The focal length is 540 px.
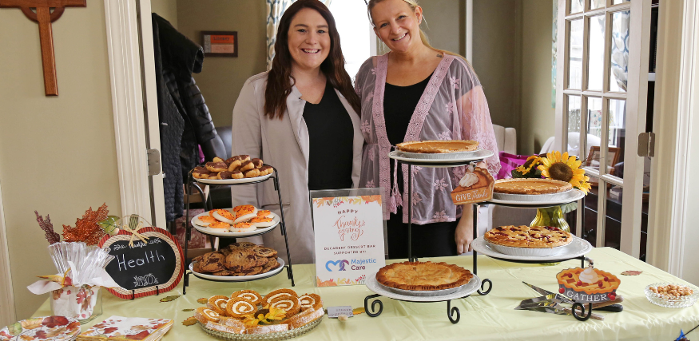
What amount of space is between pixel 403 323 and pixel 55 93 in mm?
1374

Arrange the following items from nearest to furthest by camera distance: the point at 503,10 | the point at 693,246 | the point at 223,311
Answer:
the point at 223,311 < the point at 693,246 < the point at 503,10

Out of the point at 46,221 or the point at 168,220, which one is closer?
the point at 46,221

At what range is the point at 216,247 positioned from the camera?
11.3ft

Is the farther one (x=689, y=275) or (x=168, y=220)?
(x=168, y=220)

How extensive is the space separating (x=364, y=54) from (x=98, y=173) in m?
4.55

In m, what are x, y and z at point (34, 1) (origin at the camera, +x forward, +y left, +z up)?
(1.76, 1.02, 0.55)

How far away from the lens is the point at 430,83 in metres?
1.86

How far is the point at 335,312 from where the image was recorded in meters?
1.31

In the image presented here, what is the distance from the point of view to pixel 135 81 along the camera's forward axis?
72.2 inches

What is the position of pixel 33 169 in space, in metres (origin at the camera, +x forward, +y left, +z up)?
(1.84, 1.07, 0.00)

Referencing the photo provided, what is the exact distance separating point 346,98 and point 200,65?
1.28 metres

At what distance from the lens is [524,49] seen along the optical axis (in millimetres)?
5491

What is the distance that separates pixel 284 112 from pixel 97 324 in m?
0.90

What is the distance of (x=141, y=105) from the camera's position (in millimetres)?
1866

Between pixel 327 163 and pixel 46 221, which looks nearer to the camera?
pixel 46 221

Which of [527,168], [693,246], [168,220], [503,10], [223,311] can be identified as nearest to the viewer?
[223,311]

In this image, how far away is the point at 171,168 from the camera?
9.19 ft

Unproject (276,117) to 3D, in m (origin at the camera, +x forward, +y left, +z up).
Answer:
(1.86, 0.25, 0.18)

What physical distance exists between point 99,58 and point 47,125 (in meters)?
0.29

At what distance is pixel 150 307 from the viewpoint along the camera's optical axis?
140 cm

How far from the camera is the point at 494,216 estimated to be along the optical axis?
343 centimetres

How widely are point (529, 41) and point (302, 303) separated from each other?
15.6 ft
